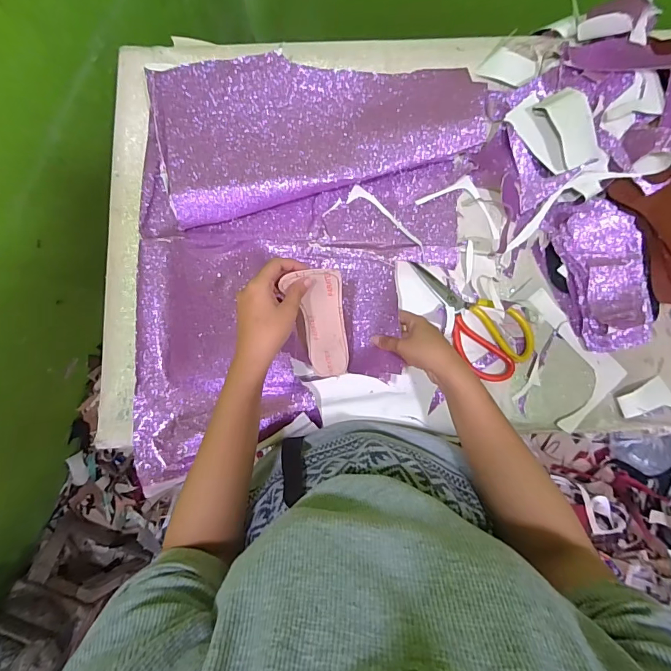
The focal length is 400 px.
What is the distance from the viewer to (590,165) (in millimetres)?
541

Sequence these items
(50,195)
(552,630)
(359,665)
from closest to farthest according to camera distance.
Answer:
(359,665), (552,630), (50,195)

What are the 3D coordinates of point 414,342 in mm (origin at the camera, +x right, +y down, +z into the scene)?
(95, 7, 496)

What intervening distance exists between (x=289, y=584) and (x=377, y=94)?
60.5cm

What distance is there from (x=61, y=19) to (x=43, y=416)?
929 millimetres

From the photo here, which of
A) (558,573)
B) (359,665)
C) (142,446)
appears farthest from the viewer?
(142,446)

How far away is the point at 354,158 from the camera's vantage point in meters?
0.571

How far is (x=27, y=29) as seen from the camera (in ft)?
1.982

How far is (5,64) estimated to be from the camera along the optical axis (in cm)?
58.7

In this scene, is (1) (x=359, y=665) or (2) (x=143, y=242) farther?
(2) (x=143, y=242)

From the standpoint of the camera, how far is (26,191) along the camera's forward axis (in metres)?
0.715

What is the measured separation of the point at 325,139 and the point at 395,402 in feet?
1.266

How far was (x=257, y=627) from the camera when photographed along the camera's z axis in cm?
22.8

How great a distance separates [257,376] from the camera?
0.402m

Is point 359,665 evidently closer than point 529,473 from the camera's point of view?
Yes

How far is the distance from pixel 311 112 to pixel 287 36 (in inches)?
34.16

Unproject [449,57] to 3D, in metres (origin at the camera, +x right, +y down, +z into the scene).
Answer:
(0.177, -0.436, 0.614)

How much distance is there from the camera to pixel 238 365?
15.77 inches

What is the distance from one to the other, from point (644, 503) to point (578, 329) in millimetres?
1058

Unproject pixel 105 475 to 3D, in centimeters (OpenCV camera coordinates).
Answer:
(-72.9, 44.0, 126.1)

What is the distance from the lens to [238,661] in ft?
0.701

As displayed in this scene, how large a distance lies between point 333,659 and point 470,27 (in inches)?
53.24
